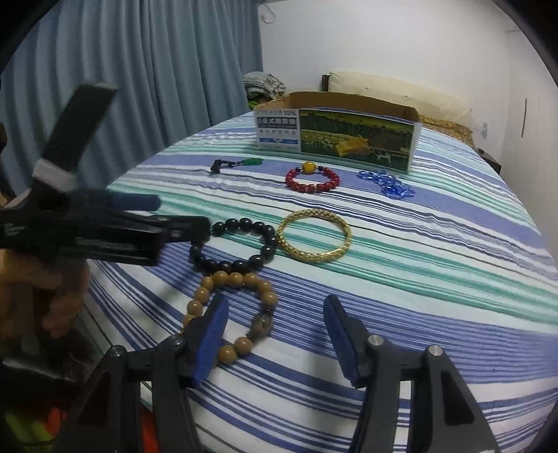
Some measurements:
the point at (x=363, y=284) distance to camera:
5.8 inches.
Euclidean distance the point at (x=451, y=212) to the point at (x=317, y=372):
9.9 inches.
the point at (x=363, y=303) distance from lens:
5.4 inches.
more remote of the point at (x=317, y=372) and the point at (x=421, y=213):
The point at (x=421, y=213).
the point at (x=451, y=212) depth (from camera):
8.0 inches.
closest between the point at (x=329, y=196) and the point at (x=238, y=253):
The point at (x=238, y=253).
